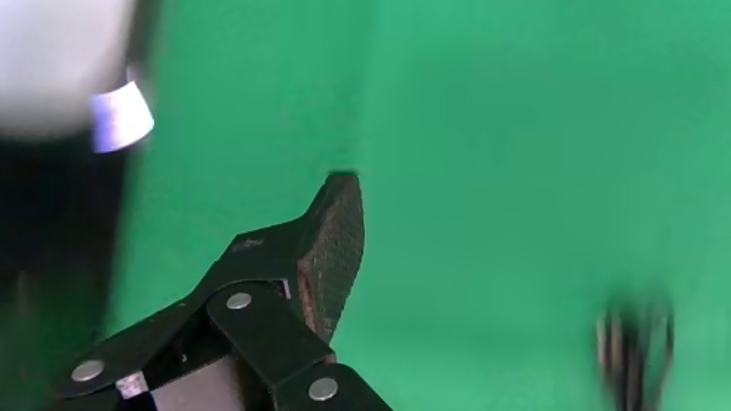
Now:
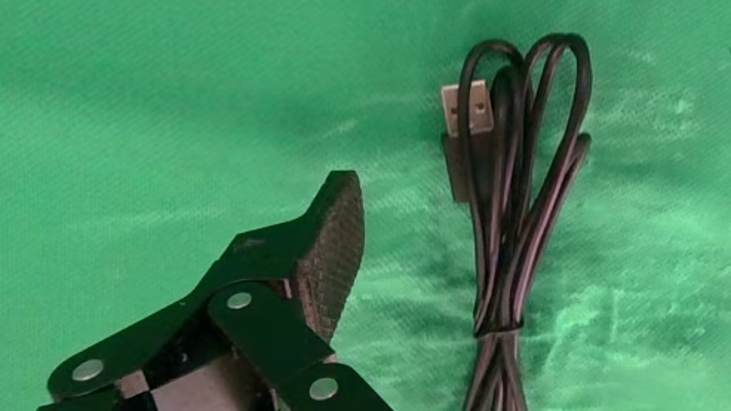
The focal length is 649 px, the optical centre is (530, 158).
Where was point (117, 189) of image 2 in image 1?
[422, 380]
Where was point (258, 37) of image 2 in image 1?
[499, 293]
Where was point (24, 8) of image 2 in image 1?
[387, 287]
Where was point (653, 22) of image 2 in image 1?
[700, 267]
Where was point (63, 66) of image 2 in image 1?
[402, 315]
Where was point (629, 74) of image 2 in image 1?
[690, 296]
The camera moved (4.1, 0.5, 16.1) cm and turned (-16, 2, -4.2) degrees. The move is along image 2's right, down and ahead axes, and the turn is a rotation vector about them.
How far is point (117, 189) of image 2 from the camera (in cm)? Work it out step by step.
Same point in image 1: (422, 380)
Lens distortion: small
Corrected for the turn = (422, 380) rotated by (16, -2, 4.2) degrees = (396, 183)
Parallax in x = 396 - 117 = 279 px
Pixels from centre = 396 - 530 = -134 px
Depth = (focal length · move right - pixels from centre · move ahead) / parallax = (649 · 4.1 - (-134) · 16.1) / 279 = (2660.9 - (-2157.4)) / 279 = 4818.3 / 279 = 17.3 cm
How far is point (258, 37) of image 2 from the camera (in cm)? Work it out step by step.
Same point in image 1: (499, 293)
Lens distortion: small
Corrected for the turn = (499, 293) rotated by (16, -2, 4.2) degrees = (474, 107)
Parallax in x = 474 - 258 = 216 px
Pixels from centre = 474 - 530 = -56 px
Depth = (focal length · move right - pixels from centre · move ahead) / parallax = (649 · 4.1 - (-56) · 16.1) / 216 = (2660.9 - (-901.6)) / 216 = 3562.5 / 216 = 16.5 cm
